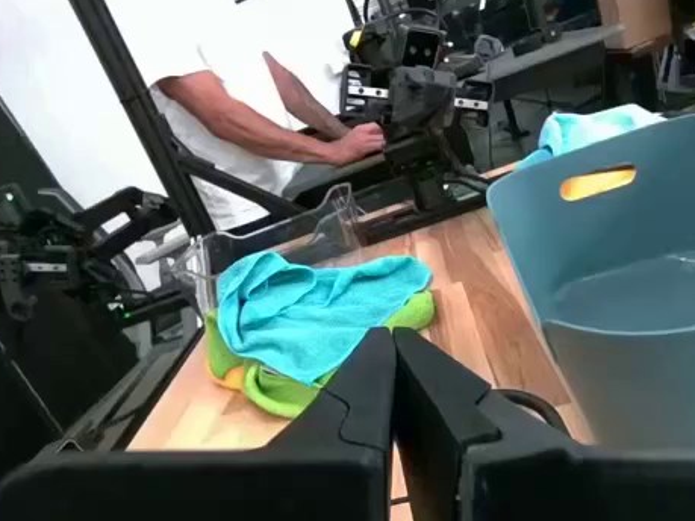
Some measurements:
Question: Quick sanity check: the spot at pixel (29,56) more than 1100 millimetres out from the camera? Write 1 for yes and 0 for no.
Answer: 1

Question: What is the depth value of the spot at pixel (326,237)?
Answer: 707 millimetres

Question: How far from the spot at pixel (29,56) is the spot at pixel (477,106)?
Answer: 2405 millimetres

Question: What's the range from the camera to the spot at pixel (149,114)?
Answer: 707 millimetres

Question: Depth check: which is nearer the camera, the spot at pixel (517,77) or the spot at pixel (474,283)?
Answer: The spot at pixel (474,283)

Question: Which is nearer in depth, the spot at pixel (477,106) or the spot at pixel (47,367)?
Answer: The spot at pixel (477,106)

